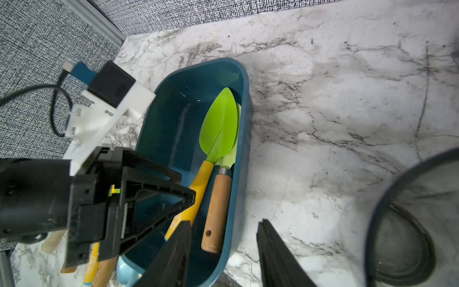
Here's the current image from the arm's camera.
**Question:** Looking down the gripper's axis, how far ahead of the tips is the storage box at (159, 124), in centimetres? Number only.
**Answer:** 18.0

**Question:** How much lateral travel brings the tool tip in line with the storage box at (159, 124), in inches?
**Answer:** left: 4.2

